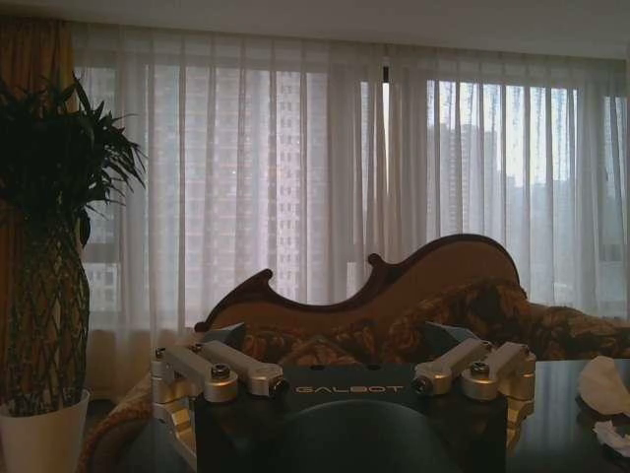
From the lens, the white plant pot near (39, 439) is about 1.57 m away.
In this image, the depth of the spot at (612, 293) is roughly 2.89 m.
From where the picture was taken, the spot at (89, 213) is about 2.40 m away.
